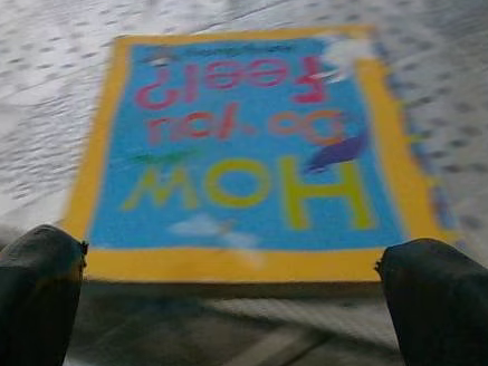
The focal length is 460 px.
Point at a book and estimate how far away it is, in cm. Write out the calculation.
Location: (255, 157)
Edges: (80, 167), (422, 151)
Apparent size = √((422 − 80)² + (167 − 151)²) = 342 px
Real size ≈ 17.2 cm
Depth = focal length × real size / apparent size = 460 × 17.2 / 342 = 23.1 cm
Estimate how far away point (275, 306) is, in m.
0.188
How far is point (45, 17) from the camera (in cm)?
36.4
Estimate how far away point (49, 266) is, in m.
0.081
